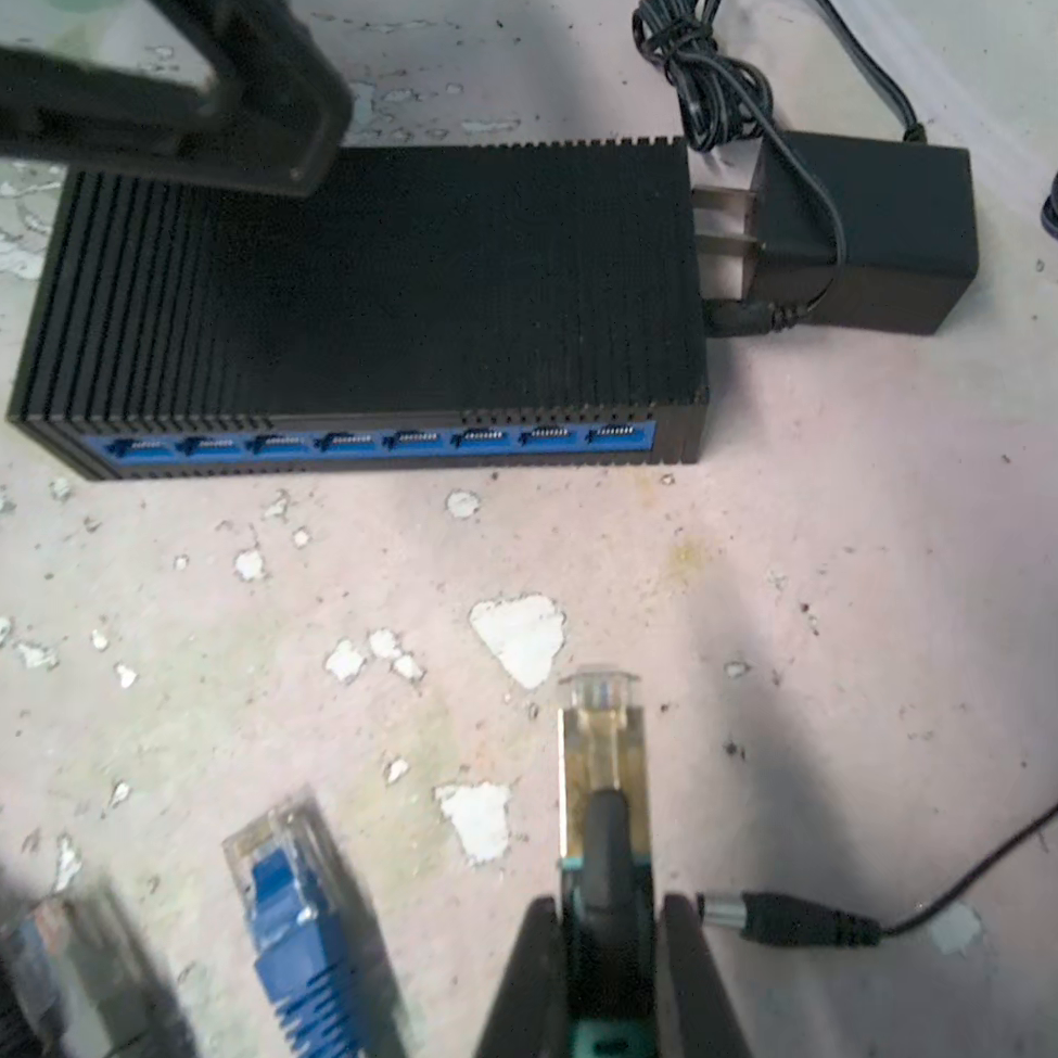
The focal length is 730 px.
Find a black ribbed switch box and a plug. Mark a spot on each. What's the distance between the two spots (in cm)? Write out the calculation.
Black ribbed switch box: at (457, 310), depth ≈ 15.6 cm
Plug: at (899, 183), depth ≈ 17.0 cm
Difference in the image plane ≈ 10.5 cm
Depth difference = 17.0 - 15.6 = 1.4 cm
Straight-line distance = √(difference in the image plane² + depth difference²) = √(10.5² + 1.4²) = 10.6 cm
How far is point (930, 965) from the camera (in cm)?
14.2
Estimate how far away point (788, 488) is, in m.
0.17
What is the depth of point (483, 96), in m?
0.21
